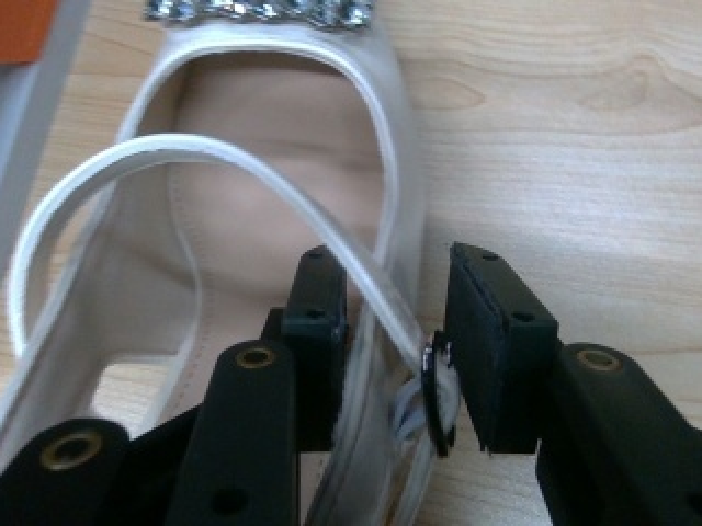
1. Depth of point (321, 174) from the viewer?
5.9 in.
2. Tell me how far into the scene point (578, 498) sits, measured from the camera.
2.4 in.
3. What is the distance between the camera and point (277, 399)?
2.4 in.
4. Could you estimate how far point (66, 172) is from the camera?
6.3 in.
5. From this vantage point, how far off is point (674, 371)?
5.2 in.
